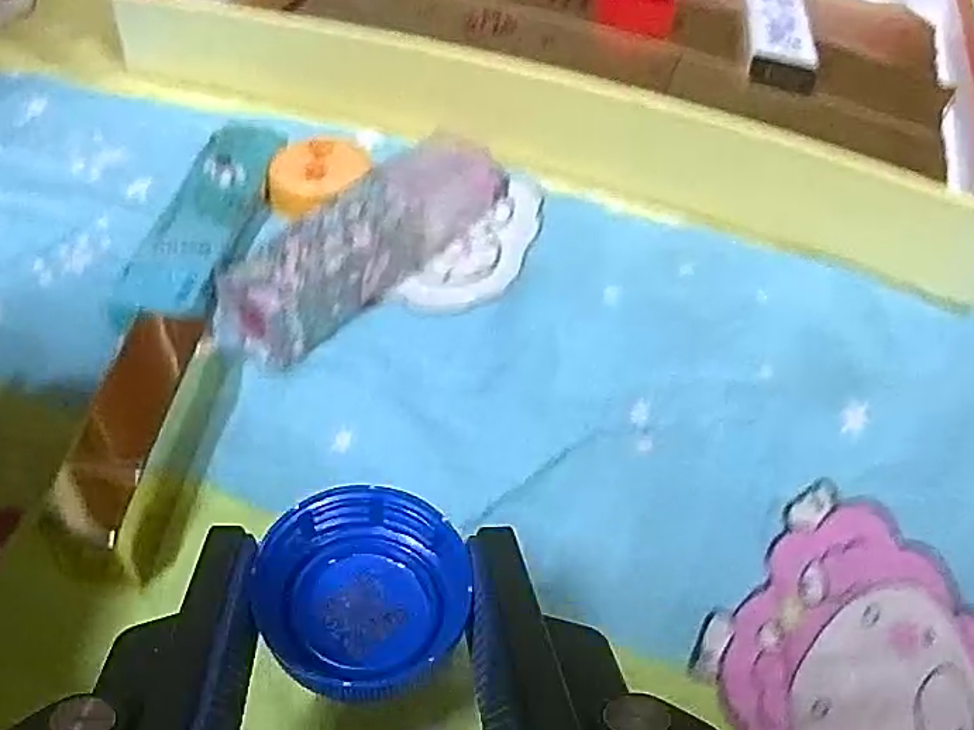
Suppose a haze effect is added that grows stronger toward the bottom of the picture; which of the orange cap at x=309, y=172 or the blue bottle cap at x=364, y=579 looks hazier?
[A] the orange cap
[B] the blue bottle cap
[B]
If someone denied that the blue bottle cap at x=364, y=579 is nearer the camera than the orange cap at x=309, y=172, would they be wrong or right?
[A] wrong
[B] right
[A]
